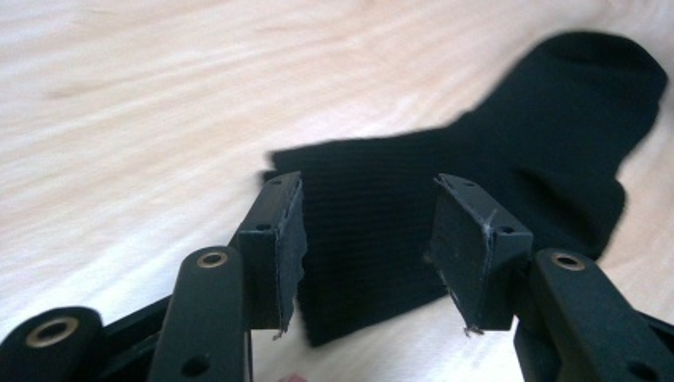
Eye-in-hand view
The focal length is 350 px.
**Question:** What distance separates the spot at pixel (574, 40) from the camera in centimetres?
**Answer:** 26cm.

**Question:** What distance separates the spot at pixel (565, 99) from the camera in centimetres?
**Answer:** 22cm.

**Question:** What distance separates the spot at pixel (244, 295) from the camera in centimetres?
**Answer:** 6cm.

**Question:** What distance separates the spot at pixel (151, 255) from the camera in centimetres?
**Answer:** 13cm.

